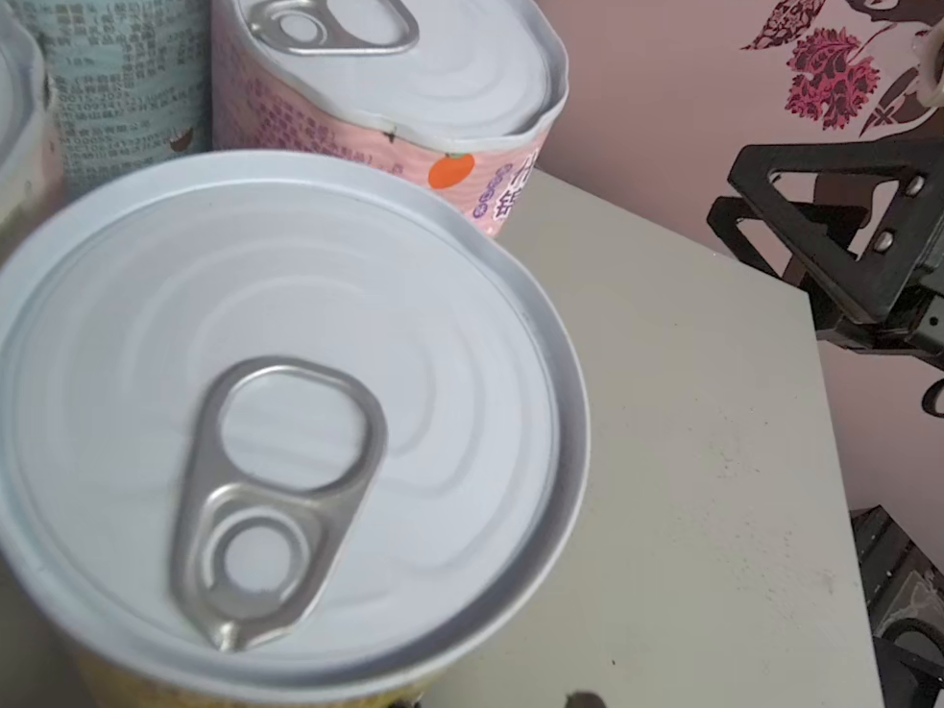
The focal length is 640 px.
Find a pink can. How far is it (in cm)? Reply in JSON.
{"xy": [385, 56], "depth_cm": 12.6}
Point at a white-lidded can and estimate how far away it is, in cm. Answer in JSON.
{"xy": [277, 401], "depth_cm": 8.0}
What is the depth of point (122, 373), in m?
0.076
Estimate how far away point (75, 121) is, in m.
0.125
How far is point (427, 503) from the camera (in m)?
0.079
